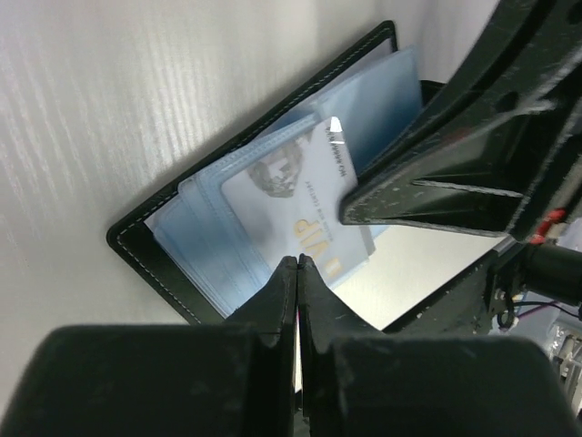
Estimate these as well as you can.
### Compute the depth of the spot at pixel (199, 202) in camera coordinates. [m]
Approximately 0.130 m.

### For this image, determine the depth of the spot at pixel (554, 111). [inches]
I'd estimate 5.3 in.

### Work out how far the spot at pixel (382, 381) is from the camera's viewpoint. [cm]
Estimated at 3.1 cm.

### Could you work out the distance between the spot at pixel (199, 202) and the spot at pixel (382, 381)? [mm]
Best guess: 110 mm.

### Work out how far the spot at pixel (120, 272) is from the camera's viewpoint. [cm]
Depth: 12.7 cm.

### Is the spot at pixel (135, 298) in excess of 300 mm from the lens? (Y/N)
N

